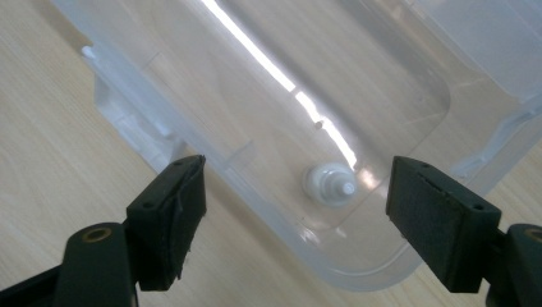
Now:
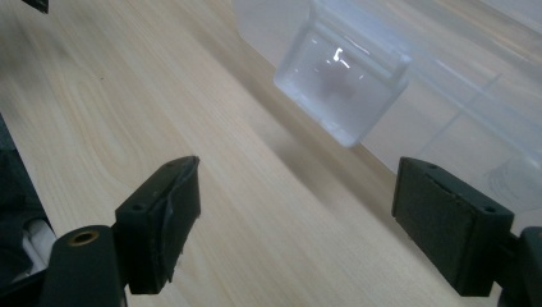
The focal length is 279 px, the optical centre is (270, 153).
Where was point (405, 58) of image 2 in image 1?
[165, 130]
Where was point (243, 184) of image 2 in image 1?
[111, 183]
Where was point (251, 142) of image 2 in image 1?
[113, 141]
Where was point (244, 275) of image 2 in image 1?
hidden
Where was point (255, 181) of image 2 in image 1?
[120, 179]
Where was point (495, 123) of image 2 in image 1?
[342, 103]
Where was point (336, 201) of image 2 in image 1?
hidden
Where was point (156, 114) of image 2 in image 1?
[16, 117]
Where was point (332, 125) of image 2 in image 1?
[149, 156]
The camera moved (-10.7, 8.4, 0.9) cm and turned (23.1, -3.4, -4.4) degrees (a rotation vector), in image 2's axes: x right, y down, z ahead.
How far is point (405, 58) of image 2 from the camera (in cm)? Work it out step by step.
Match in image 1: (165, 130)
Lens distortion: small
Without the rotation = (165, 130) rotated by (-23.1, 3.4, 4.4) degrees = (177, 237)
Shift in x = 177 − 405 = -228 px
Pixels from centre = 177 − 270 = -93 px
Depth = (focal length × move right − pixels from centre × move ahead) ÷ shift = (279 × (-10.7) − (-93) × 0.9) ÷ (-228) = (-2985.3 − (-83.7)) ÷ (-228) = -2901.6 ÷ (-228) = 12.7 cm
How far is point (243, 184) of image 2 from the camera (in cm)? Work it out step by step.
Match in image 1: (111, 183)
Lens distortion: small
Without the rotation = (111, 183) rotated by (-23.1, 3.4, 4.4) degrees = (108, 292)
Shift in x = 108 − 243 = -135 px
Pixels from centre = 108 − 270 = -162 px
Depth = (focal length × move right − pixels from centre × move ahead) ÷ shift = (279 × (-10.7) − (-162) × 0.9) ÷ (-135) = (-2985.3 − (-145.8)) ÷ (-135) = -2839.5 ÷ (-135) = 21.0 cm
